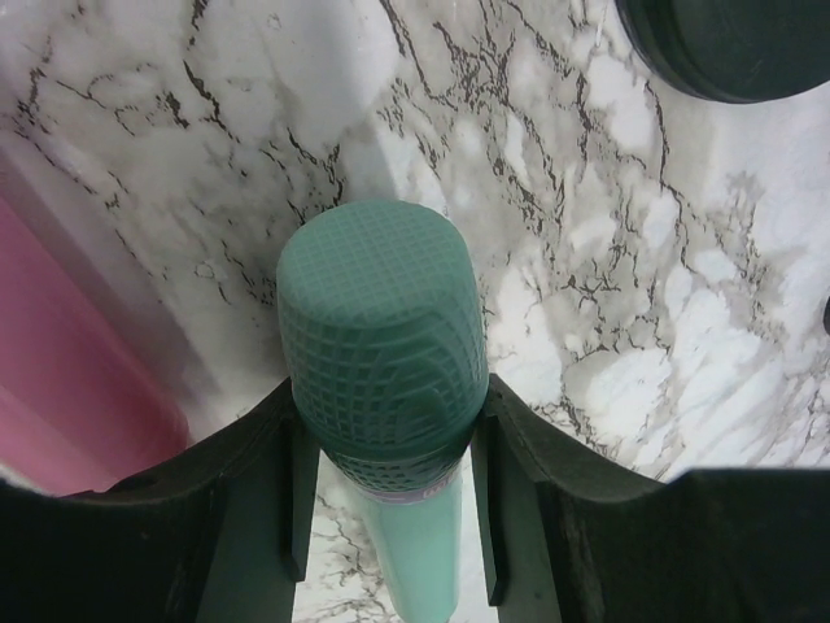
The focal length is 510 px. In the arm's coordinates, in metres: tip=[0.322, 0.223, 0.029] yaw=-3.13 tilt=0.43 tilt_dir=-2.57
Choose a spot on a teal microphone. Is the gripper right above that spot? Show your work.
Teal microphone: at (379, 305)
Where the gripper would land: (397, 381)
Offset right in the picture ≈ -0.014 m
Offset up in the picture ≈ 0.056 m
Picture right, in the arm's axes = (cos(yaw), sin(yaw)) = (cos(-3.13), sin(-3.13)) = (-1.000, -0.012)
Picture up, in the arm's axes = (-sin(yaw), cos(yaw)) = (0.012, -1.000)
Move = offset right * picture right + offset up * picture up = -0.014 * (-1.000, -0.012) + 0.056 * (0.012, -1.000) = (0.015, -0.056) m
Target = tip + move = (0.322, 0.223) + (0.015, -0.056) = (0.337, 0.167) m
Length of the move = sqrt(0.015^2 + (-0.056)^2) = 0.058 m
Lined up (within 0.02 m)? 0.058 >= 0.02, so no
